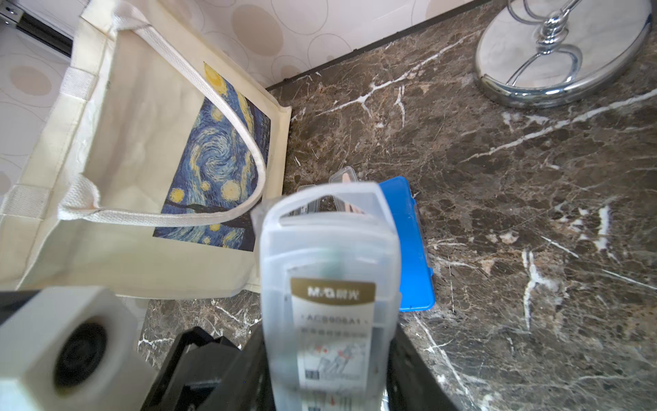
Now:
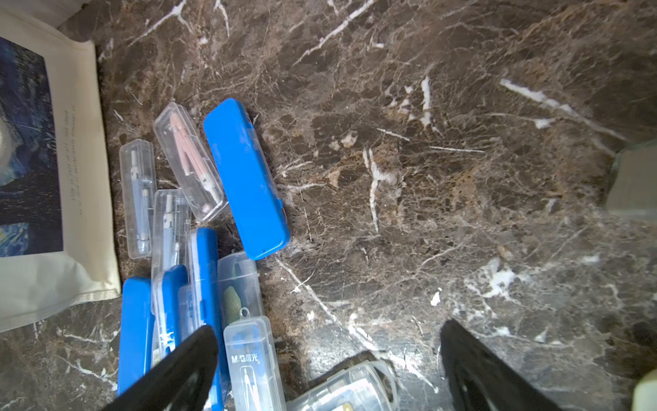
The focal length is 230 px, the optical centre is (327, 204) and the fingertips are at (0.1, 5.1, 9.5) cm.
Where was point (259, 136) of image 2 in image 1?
[418, 209]
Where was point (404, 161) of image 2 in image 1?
[569, 274]
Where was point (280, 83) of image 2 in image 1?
[445, 173]
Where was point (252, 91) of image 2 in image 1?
[416, 173]
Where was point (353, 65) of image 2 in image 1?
[523, 176]
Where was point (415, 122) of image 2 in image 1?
[587, 242]
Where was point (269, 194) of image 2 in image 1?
[424, 261]
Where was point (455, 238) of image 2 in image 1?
[625, 367]
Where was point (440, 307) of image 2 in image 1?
out of view
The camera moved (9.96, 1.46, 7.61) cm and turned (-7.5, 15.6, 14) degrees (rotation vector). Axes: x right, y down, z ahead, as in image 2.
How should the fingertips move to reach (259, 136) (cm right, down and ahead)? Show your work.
In image 1: (418, 209)
Lens distortion: small
With the camera's turn undone = (418, 209) rotated by (7.5, -15.6, -14) degrees = (347, 166)
Shift in x = 347 − 259 = 88 px
Pixels from centre = 347 − 327 = 20 px
Depth = (focal length × move right − pixels from centre × move ahead) / shift = (230 × 9.96 − 20 × 7.61) / 88 = (2290.8 − 152.2) / 88 = 2138.6 / 88 = 24.3 cm
Right of the camera ≈ -7.1 cm
Down from the camera ≈ -6.7 cm
Offset = (right, down, depth) − fingertips = (-7.1, -6.7, 24.3) − (0.1, 5.1, 9.5) = (-7.2, -11.8, 14.8) cm
If I closed now, would that point be between the fingertips? no
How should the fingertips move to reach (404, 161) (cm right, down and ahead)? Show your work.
In image 1: (569, 274)
Lens distortion: small
With the camera's turn undone = (569, 274) rotated by (7.5, -15.6, -14) degrees = (467, 191)
Shift in x = 467 − 404 = 63 px
Pixels from centre = 467 − 327 = 140 px
Depth = (focal length × move right − pixels from centre × move ahead) / shift = (230 × 9.96 − 140 × 7.61) / 63 = (2290.8 − 1065.4) / 63 = 1225.4 / 63 = 19.5 cm
Right of the camera ≈ 6.5 cm
Down from the camera ≈ -3.4 cm
Offset = (right, down, depth) − fingertips = (6.5, -3.4, 19.5) − (0.1, 5.1, 9.5) = (6.4, -8.5, 10.0) cm
If I closed now, would that point be between the fingertips? no
